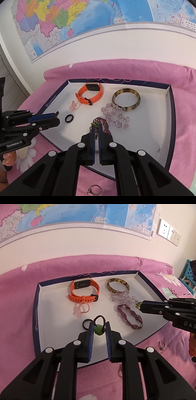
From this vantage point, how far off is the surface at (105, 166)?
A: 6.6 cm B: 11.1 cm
B: 11.1 cm
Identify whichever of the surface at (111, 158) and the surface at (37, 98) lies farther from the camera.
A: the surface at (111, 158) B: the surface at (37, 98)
B: the surface at (37, 98)
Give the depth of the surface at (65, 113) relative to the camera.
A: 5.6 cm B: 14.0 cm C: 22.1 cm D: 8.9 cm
C: 22.1 cm
